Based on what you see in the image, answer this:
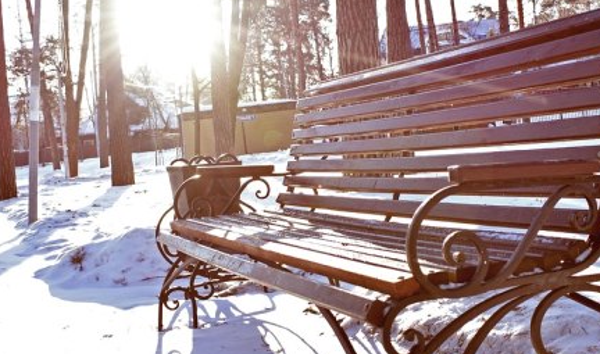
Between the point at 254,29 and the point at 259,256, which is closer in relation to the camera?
the point at 259,256

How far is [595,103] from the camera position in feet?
5.72

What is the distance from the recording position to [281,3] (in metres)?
29.1

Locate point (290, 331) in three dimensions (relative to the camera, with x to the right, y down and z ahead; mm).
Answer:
(-43, 739, 3057)

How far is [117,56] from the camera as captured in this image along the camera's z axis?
11.9 metres

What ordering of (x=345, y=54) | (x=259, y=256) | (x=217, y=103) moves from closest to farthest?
(x=259, y=256) < (x=345, y=54) < (x=217, y=103)

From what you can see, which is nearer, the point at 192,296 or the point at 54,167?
the point at 192,296

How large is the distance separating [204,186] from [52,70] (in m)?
31.2

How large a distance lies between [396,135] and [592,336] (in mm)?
1104

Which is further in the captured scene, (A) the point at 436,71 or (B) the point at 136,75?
(B) the point at 136,75

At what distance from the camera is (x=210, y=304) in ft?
12.4

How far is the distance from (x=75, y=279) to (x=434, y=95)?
3329 mm

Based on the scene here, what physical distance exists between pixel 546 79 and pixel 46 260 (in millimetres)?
4721

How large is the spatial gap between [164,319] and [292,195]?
1.00 meters

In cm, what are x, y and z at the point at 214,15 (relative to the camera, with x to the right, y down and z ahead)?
(-143, -270, 1013)

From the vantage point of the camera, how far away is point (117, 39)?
11869 millimetres

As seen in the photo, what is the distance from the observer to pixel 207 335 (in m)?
3.16

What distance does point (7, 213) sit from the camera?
941cm

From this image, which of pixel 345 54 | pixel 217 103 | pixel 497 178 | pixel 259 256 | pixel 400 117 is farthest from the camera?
pixel 217 103

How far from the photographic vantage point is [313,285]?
1.67m

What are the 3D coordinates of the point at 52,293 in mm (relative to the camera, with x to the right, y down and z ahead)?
(-1706, 794, 4351)

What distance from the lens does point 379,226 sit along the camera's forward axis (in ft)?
8.06

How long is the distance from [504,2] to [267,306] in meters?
13.9
